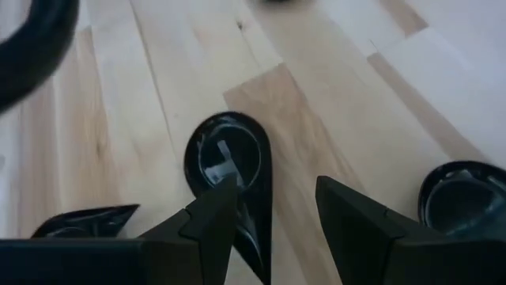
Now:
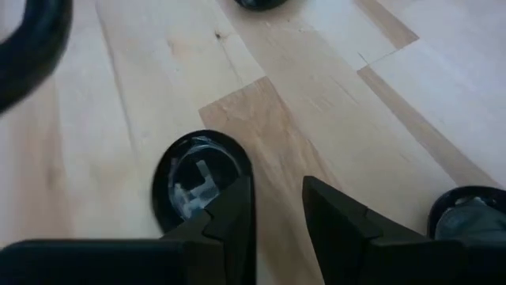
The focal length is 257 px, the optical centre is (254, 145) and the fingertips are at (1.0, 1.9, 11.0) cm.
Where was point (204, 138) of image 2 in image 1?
[228, 119]
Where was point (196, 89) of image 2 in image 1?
[220, 74]
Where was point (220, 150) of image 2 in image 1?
[243, 128]
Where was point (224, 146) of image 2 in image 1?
[246, 125]
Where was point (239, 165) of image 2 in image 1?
[259, 142]
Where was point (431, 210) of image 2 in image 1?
[423, 183]
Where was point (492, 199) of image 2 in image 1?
[478, 171]
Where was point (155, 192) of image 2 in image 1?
[186, 164]
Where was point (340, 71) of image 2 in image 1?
[351, 57]
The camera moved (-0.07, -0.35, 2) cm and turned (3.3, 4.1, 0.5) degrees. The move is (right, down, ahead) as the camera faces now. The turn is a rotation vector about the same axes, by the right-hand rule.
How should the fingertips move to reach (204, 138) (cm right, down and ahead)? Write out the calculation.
Match in image 1: (228, 119)
Lens distortion: small
With the camera's turn undone = (228, 119) rotated by (-3.3, -4.1, -0.5) degrees = (209, 134)
Disparity in x = 209 - 204 = 5 px, too small to triangulate
Estimated depth ~ 13.3 cm
Right of the camera = (x - centre x) * depth / focal length = (204 - 254) * 13.3 / 257 = -2.6 cm
Down from the camera = (y - centre y) * depth / focal length = (138 - 145) * 13.3 / 257 = -0.4 cm
Offset = (right, down, depth) - fingertips = (-2.6, -0.4, 13.3) - (1.0, 1.9, 11.0) = (-3.6, -2.3, 2.3) cm
Between the fingers? no
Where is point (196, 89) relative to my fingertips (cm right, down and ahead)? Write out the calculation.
Match in image 1: (220, 74)
Lens distortion: small
With the camera's turn undone = (220, 74) rotated by (-3.3, -4.1, -0.5) degrees = (201, 89)
Disparity in x = 201 - 196 = 5 px, too small to triangulate
Estimated depth ~ 16.1 cm
Right of the camera = (x - centre x) * depth / focal length = (196 - 254) * 16.1 / 257 = -3.6 cm
Down from the camera = (y - centre y) * depth / focal length = (89 - 145) * 16.1 / 257 = -3.5 cm
Offset = (right, down, depth) - fingertips = (-3.6, -3.5, 16.1) - (1.0, 1.9, 11.0) = (-4.6, -5.4, 5.1) cm
Between the fingers? no
